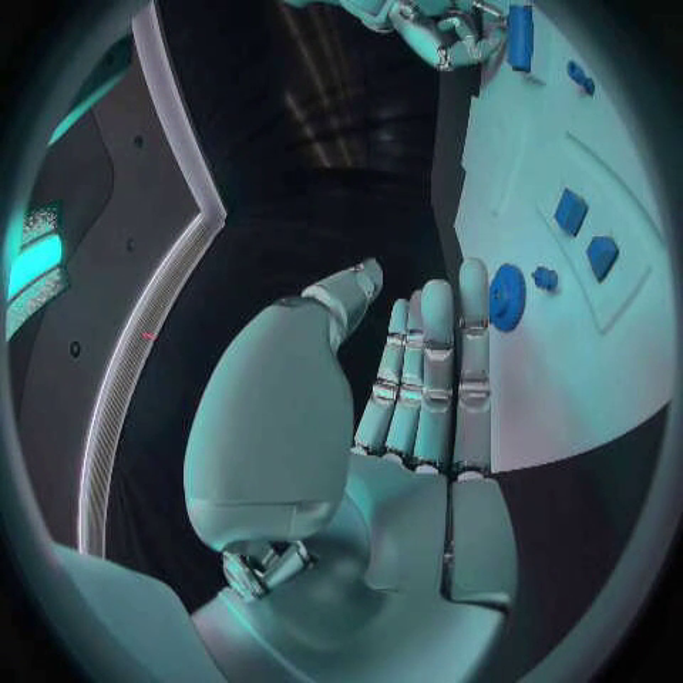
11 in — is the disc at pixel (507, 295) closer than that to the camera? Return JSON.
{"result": true}
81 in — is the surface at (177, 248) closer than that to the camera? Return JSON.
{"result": true}
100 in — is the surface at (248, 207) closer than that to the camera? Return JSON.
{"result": true}
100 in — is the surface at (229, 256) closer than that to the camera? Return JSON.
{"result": true}
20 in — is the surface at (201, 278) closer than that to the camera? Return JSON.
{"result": false}
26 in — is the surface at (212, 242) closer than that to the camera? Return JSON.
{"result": false}
